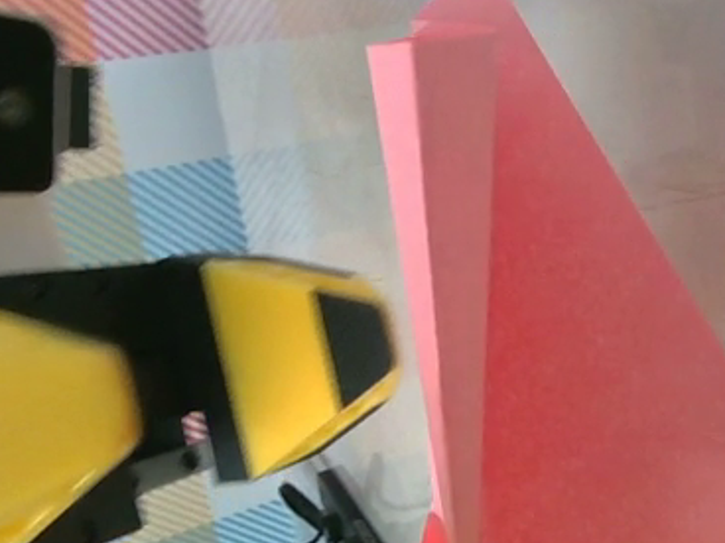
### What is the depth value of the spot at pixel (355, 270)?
372 millimetres

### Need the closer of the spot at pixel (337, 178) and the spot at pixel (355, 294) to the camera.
the spot at pixel (355, 294)

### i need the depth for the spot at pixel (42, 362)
117 millimetres

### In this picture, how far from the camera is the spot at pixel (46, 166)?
200 millimetres

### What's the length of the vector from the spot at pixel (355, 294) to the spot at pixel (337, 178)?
191 millimetres

